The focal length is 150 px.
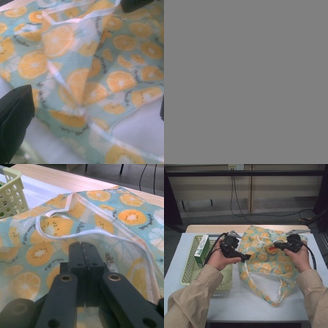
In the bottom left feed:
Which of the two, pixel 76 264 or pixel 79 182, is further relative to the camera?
pixel 79 182

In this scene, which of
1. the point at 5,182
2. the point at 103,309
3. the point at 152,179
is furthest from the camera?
the point at 152,179

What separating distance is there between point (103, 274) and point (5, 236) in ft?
0.48

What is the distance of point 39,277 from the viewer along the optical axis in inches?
7.45

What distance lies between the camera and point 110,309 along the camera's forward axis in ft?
0.22

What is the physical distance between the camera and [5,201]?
0.25 m

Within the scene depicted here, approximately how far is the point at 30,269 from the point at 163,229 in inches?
8.18

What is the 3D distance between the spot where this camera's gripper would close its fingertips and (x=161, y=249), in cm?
15.8

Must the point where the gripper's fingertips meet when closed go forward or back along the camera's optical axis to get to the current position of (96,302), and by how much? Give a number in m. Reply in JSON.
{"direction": "back", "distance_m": 0.032}

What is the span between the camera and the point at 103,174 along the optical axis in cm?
169.6

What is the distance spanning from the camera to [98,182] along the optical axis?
1.303ft

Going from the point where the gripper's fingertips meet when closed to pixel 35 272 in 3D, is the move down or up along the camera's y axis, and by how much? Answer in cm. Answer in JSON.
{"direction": "down", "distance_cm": 2.8}

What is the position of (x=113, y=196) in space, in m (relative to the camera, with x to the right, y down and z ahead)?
(0.063, -0.103, 0.315)

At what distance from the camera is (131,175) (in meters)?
1.62

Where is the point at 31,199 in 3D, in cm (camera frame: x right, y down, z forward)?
(-12.2, -11.2, 34.5)

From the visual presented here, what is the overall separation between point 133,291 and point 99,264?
0.92 inches

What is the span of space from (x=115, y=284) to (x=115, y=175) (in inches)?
70.89

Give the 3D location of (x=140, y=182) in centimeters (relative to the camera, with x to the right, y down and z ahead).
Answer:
(56.7, -62.0, 150.9)

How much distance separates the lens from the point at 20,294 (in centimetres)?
18.4

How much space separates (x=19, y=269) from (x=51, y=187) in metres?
0.26

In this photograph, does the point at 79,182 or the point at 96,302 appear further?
the point at 79,182

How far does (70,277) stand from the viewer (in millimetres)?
70

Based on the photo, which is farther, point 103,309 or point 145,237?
point 145,237

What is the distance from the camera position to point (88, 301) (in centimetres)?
8.2

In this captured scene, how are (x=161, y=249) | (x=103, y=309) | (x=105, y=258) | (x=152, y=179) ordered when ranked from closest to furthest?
(x=103, y=309) → (x=105, y=258) → (x=161, y=249) → (x=152, y=179)

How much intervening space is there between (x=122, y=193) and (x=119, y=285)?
297 mm

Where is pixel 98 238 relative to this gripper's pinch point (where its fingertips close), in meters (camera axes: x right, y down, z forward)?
(0.019, -0.015, 0.046)
